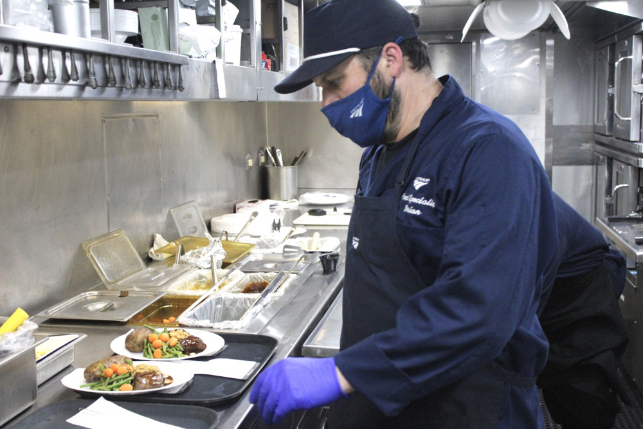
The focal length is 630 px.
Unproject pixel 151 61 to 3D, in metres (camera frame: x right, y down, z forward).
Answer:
(-0.45, -0.40, 1.66)

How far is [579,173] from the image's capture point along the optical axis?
5602mm

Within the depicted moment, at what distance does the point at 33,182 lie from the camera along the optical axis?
6.66 ft

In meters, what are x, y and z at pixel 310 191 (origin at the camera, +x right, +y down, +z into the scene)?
(-0.08, -0.17, 4.84)

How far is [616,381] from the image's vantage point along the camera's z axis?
7.68ft

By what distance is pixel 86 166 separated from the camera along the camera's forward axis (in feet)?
7.61

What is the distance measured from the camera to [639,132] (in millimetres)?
4500

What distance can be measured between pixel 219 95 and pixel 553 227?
130 cm

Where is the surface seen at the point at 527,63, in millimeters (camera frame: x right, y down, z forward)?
(1689, -1238, 5176)

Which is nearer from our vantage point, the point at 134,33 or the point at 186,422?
the point at 186,422

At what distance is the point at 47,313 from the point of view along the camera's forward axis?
2.01m

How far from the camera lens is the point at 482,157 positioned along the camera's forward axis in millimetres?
1097

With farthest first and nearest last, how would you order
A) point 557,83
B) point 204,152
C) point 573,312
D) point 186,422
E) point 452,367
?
point 557,83 → point 204,152 → point 573,312 → point 186,422 → point 452,367

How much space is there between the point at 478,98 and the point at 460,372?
4.46 meters

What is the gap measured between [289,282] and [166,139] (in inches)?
39.3

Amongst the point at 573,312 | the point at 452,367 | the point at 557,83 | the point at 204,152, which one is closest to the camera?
the point at 452,367

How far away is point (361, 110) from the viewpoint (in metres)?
1.28

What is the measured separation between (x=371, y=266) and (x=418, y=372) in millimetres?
290

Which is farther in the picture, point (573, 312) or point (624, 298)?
point (624, 298)

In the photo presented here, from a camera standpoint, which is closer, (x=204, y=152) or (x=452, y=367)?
(x=452, y=367)

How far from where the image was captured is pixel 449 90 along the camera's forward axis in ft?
4.16

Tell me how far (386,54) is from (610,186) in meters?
4.55

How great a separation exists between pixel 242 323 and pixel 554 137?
14.8 ft
